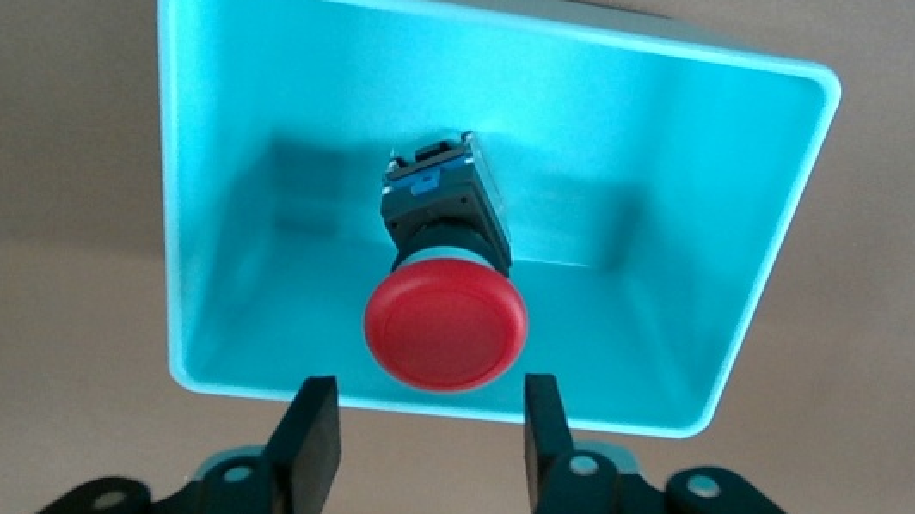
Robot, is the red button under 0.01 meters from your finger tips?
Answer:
no
